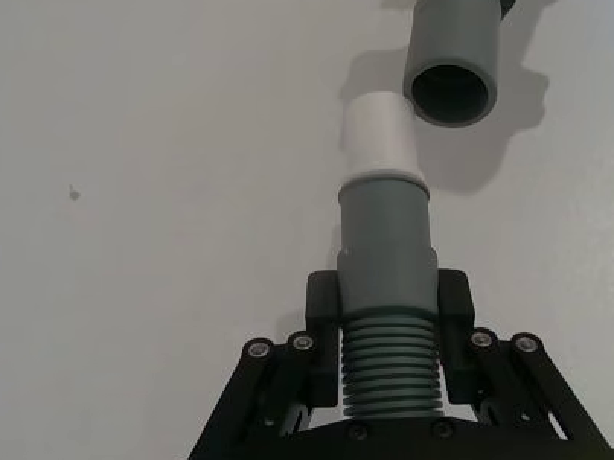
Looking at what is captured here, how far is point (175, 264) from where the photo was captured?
0.286 m

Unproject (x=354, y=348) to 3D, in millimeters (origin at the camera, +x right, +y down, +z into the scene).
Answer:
(12, 30, 152)

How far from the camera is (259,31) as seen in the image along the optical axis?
340mm

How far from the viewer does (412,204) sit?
0.524 ft

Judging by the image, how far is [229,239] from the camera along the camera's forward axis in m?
0.284

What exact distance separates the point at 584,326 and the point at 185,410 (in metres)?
0.164

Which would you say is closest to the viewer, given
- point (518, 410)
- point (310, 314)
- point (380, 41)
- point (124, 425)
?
point (518, 410)

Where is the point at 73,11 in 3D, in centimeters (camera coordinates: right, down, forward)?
(-14.5, -13.7, 38.8)

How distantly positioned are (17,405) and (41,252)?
0.245 ft

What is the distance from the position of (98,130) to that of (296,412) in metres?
0.247

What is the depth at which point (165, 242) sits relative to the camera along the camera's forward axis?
293mm

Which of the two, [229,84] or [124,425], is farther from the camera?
[229,84]

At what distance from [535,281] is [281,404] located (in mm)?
144

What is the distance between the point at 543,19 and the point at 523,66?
3.2 cm

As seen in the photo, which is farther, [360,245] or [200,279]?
[200,279]

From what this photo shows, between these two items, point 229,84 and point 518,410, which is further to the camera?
point 229,84

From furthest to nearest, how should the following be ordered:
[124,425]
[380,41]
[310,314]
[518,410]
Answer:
[380,41], [124,425], [310,314], [518,410]

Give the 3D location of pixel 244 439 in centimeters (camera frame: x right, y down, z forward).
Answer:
(-1.3, 4.3, 12.6)

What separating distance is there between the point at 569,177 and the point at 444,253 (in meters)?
0.065

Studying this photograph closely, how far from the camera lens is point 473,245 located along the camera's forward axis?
0.250m

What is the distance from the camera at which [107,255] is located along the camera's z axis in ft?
0.978

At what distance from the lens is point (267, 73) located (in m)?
0.324

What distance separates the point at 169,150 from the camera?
31.7 centimetres
